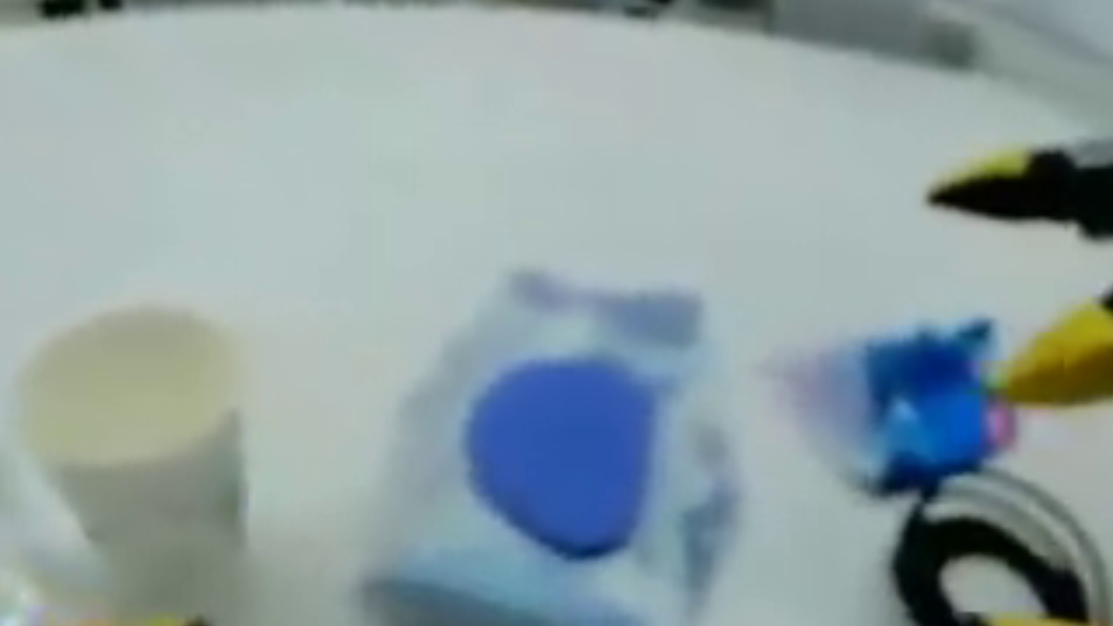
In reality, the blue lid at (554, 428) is 7 centimeters wide.
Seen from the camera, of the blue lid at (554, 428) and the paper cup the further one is the blue lid.
